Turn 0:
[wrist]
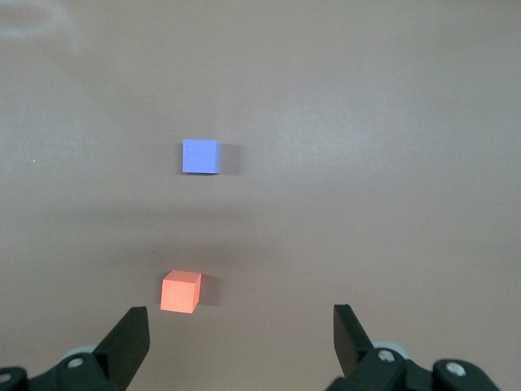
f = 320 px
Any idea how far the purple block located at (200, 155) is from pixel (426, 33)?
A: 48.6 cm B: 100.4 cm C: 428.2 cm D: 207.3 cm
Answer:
A
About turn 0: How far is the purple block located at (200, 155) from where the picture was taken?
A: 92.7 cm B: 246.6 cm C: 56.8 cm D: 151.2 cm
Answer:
C
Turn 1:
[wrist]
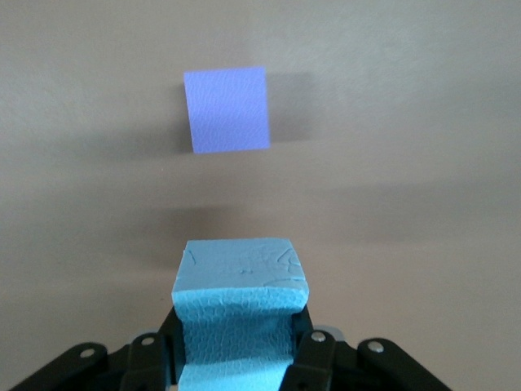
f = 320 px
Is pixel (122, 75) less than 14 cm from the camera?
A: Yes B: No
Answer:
B
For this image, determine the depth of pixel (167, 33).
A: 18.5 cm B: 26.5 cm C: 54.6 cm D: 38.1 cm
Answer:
B
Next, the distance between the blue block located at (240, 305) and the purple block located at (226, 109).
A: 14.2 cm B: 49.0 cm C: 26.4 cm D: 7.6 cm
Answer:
A
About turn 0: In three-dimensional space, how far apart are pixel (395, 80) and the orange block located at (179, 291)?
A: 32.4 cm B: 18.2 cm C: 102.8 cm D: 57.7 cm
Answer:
D
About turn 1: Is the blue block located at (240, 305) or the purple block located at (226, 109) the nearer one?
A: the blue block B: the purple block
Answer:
A
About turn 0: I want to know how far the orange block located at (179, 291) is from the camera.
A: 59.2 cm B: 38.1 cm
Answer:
A
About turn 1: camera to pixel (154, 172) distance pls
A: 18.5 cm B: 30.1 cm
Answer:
B
